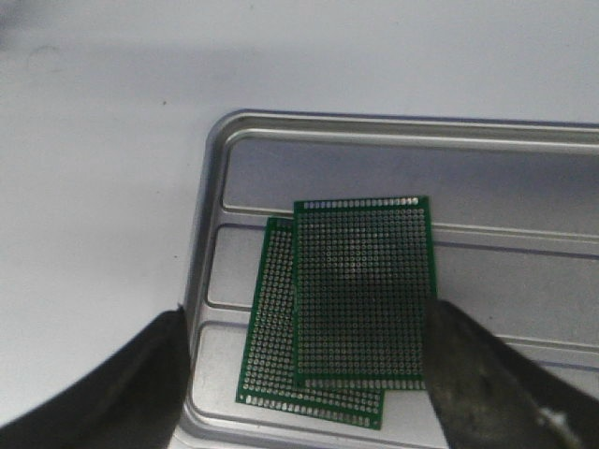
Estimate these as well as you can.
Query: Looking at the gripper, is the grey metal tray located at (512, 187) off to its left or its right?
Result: Right.
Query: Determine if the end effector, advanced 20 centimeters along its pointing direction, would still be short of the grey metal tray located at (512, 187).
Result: No.
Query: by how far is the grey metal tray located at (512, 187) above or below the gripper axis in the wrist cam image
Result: Up by 0.9 centimeters.
